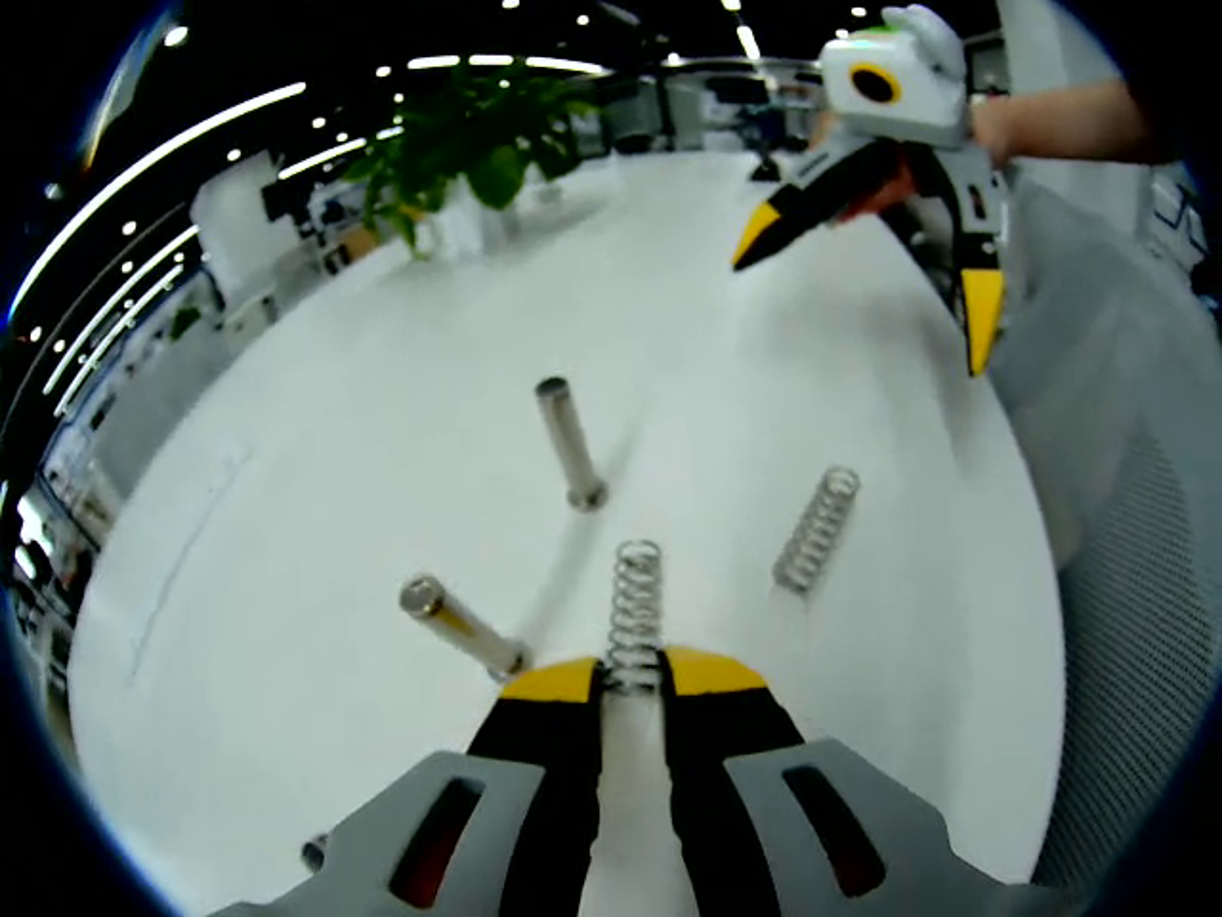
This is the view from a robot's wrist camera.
### Does the held spring at (634, 589) measure less than 0.7 centimeters from side to side?
No.

### camera to the held spring at (634, 589) distance pls
13.7 centimeters.

